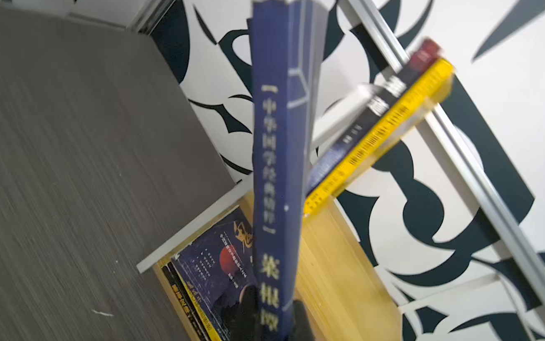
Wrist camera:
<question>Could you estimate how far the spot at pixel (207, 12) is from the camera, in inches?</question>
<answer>It's about 24.0 in away.</answer>
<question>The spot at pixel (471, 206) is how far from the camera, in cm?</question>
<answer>The camera is 47.9 cm from the spot at pixel (471, 206).</answer>
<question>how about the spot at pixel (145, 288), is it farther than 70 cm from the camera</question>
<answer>no</answer>
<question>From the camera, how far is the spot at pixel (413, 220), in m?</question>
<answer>It's 0.529 m away.</answer>
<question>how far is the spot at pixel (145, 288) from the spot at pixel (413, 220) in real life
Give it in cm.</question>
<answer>It's about 46.5 cm.</answer>
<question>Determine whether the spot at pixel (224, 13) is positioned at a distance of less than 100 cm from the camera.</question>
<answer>yes</answer>
